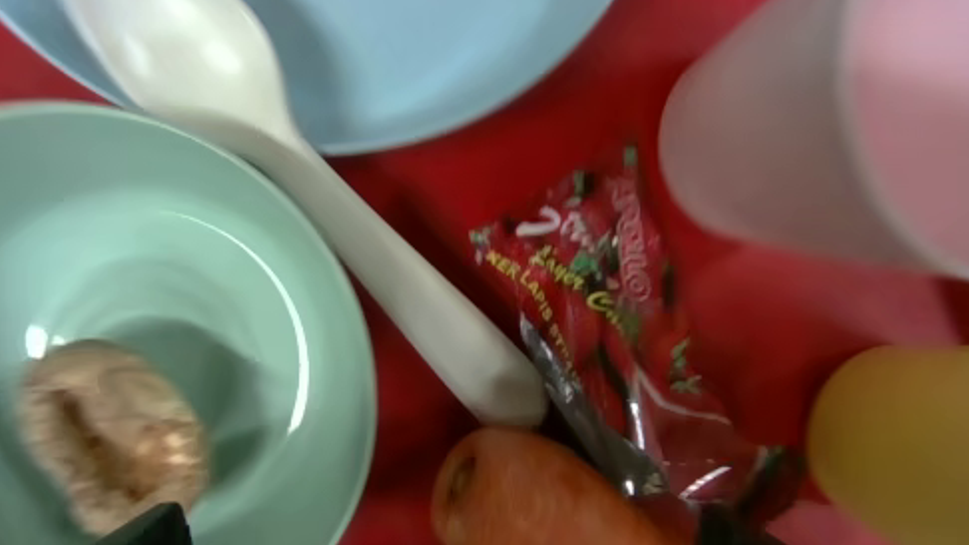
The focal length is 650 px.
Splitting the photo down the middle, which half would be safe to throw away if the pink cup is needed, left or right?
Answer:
Left
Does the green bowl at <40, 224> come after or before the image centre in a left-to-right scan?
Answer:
Before
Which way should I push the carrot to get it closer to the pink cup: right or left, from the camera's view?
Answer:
Right
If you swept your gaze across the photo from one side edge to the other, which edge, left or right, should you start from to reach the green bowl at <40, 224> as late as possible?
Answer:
Right
